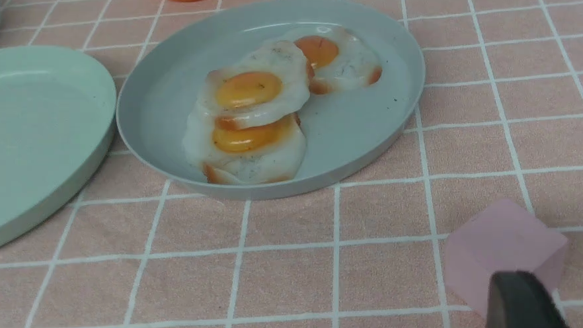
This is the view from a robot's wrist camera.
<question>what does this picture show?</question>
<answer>A tabletop with a patterned cloth, seen from a gripper camera, with dishes, food and a block on it.</answer>
<question>Tell me the distance from the viewpoint to the point at (348,182). I need it in millimeters.</question>
<answer>318 millimetres</answer>
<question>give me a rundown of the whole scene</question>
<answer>Two dishes sit on a pinkish tablecloth with a white grid pattern, and one of them holds fried eggs. A pink block is at the lower right, next to a dark gripper tip at the edge of the frame. A small bit of something orange-red is cut off at the top.</answer>
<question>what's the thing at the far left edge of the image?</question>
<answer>It's a pale green plate or shallow dish, partly out of frame.</answer>
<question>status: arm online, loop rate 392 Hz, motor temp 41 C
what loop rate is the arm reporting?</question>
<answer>392 Hz</answer>
